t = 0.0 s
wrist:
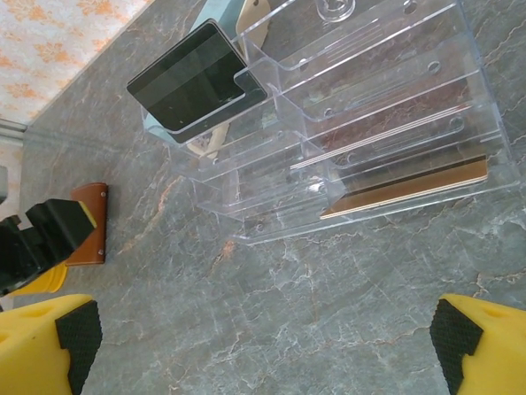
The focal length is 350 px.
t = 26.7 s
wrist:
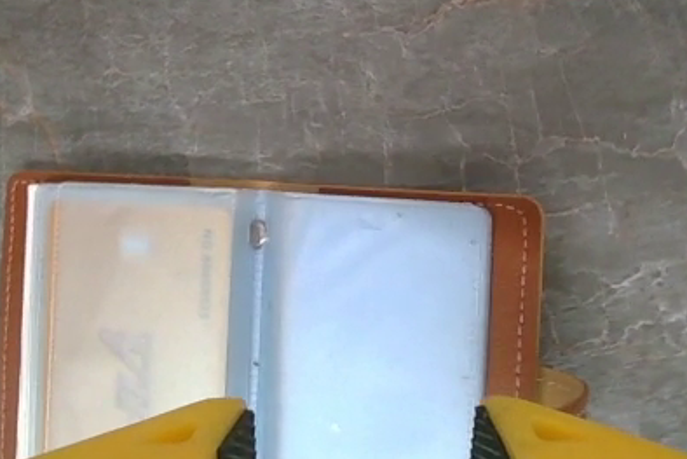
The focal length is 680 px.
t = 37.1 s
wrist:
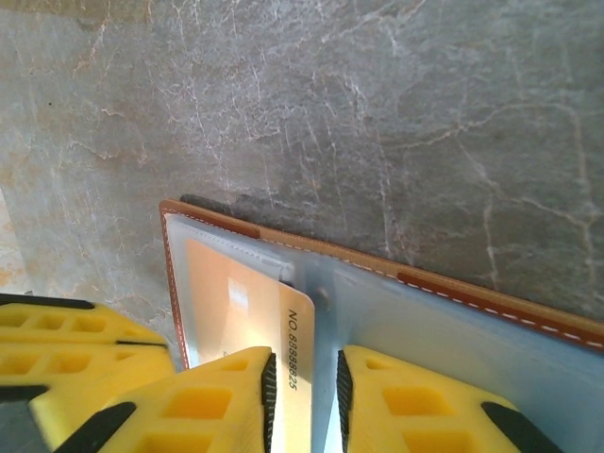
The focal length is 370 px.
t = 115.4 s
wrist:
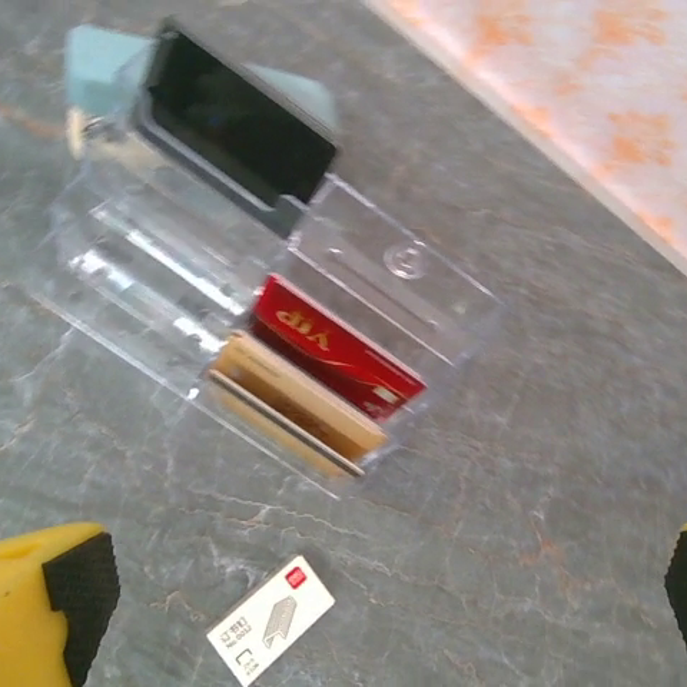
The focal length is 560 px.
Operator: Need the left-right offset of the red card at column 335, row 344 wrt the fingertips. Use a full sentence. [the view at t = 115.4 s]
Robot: Centering the tool tip on the red card at column 335, row 344 calls for a sideways translation of 2.7 cm to the left.
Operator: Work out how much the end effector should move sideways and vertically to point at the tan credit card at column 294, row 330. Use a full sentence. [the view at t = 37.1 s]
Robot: For a straight-on approach to the tan credit card at column 294, row 330, shift the end effector 0.3 cm to the left and 0.2 cm up.
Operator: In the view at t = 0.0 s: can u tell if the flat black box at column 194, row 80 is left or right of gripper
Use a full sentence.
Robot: With the gripper as reference, the flat black box at column 194, row 80 sits to the left.
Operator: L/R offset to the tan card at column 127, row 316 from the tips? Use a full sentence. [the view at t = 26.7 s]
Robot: For the fingers to line up with the tan card at column 127, row 316, the hand should shift 6.6 cm to the left.
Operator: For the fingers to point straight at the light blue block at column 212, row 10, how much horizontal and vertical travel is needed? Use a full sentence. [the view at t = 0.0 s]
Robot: To aim the arm at the light blue block at column 212, row 10, jog it 4.4 cm to the left and 7.4 cm up.
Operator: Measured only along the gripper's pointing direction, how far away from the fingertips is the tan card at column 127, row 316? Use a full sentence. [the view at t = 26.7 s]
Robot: The remaining forward travel before the fingers are even with the tan card at column 127, row 316 is 8.5 cm.
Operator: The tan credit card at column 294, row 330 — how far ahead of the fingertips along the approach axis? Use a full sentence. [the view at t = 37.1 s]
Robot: Depth-wise, along the approach, the tan credit card at column 294, row 330 lies in front of the fingers by 0.9 cm.
